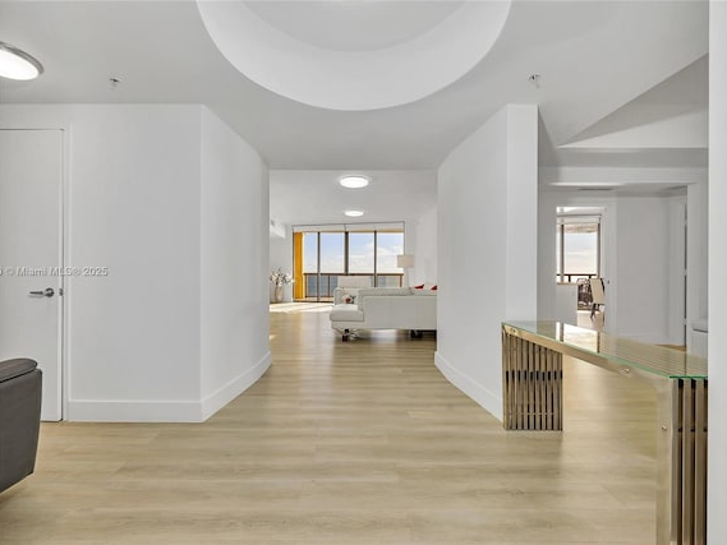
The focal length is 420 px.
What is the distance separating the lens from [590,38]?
220 centimetres

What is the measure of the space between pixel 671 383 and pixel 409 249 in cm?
995

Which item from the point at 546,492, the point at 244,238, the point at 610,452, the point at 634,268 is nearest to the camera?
the point at 546,492

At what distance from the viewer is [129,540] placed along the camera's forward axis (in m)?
1.58

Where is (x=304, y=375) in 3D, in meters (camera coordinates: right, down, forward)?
(-0.58, 1.01, 4.08)

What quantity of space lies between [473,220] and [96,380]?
306 centimetres

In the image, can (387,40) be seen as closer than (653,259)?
Yes

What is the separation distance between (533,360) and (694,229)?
3849mm

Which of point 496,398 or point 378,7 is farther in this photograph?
point 496,398

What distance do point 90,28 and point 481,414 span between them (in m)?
3.27

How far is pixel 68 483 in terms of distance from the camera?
6.56 feet

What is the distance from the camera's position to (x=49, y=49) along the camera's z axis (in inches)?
86.6

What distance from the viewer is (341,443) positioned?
2494 millimetres

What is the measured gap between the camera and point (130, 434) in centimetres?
262

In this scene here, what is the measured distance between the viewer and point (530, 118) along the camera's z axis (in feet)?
9.52

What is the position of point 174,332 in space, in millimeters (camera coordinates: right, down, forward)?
(-1310, 416, 2875)

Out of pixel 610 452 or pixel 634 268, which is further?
pixel 634 268

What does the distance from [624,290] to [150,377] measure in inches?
239

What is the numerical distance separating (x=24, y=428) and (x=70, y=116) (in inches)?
83.2

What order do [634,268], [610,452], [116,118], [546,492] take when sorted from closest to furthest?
[546,492]
[610,452]
[116,118]
[634,268]

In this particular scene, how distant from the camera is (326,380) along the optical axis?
3.91 m

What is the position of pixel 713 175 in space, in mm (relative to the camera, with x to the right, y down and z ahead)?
(1044, -290, 1282)

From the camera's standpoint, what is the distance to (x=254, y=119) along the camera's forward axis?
3.12m
